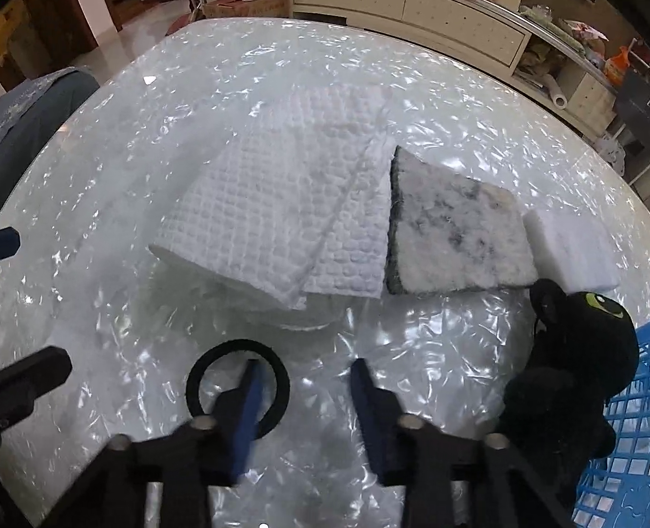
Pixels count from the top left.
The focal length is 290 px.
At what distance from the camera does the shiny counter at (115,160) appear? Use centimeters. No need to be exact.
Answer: 16cm
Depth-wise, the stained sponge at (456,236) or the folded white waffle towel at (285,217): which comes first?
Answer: the folded white waffle towel
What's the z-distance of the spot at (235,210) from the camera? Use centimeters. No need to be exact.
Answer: 10cm
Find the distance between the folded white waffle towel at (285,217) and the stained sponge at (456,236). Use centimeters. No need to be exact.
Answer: 8cm
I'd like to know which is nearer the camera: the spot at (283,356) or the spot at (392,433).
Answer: the spot at (392,433)
